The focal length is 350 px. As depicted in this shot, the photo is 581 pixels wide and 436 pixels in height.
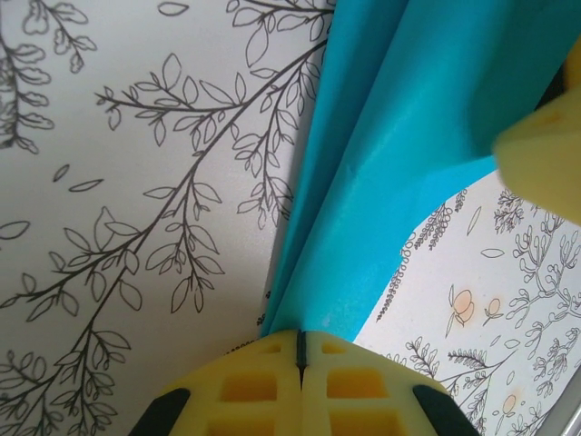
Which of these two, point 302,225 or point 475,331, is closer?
point 302,225

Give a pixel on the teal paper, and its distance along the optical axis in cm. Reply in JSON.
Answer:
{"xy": [399, 136], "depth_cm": 8.8}

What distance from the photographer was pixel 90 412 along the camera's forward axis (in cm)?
7.4

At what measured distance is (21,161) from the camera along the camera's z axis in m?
0.06

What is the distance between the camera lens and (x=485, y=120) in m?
0.10

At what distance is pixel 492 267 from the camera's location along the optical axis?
132 mm

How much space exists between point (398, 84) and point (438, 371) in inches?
3.99

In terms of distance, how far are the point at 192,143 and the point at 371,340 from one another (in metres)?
0.08

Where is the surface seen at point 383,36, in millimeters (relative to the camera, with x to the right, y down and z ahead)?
(22, -44, 85)

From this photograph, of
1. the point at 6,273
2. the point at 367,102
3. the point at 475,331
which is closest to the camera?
the point at 6,273

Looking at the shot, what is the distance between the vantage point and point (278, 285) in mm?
89

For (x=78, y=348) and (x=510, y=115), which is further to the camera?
(x=510, y=115)

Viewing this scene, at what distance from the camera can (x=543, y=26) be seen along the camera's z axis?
0.295ft

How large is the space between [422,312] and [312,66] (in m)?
0.09

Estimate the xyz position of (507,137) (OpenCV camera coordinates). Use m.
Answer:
(0.048, -0.018, 0.079)

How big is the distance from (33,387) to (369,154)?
8.6 centimetres

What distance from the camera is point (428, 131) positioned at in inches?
3.61

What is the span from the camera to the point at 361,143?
0.280ft
